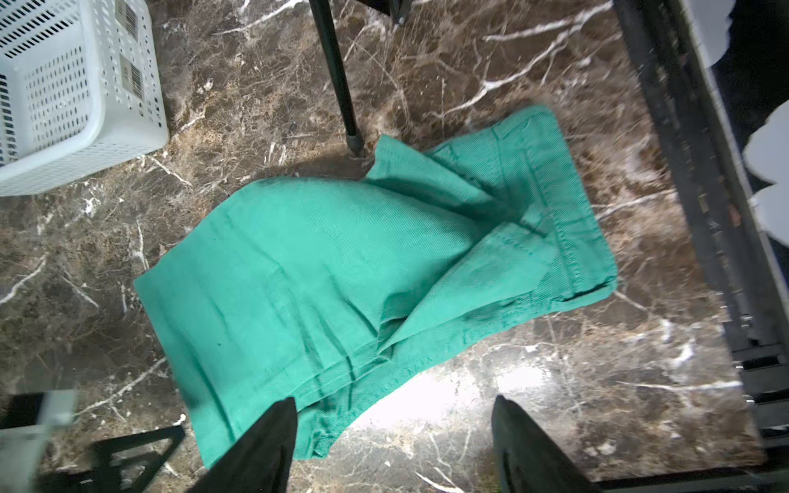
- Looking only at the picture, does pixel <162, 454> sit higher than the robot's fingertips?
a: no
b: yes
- a
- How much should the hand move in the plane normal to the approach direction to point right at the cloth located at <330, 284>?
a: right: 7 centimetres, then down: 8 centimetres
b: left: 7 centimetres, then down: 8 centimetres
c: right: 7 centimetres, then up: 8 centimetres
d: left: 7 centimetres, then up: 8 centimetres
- b
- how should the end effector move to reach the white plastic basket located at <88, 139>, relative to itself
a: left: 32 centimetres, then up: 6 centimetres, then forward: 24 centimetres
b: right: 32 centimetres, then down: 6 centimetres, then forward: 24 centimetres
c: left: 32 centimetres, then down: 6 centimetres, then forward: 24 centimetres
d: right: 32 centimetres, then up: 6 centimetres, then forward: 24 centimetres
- a
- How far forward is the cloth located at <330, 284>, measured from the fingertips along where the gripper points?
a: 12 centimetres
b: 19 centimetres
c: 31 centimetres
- b
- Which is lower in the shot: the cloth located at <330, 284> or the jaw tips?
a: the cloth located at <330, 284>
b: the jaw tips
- b
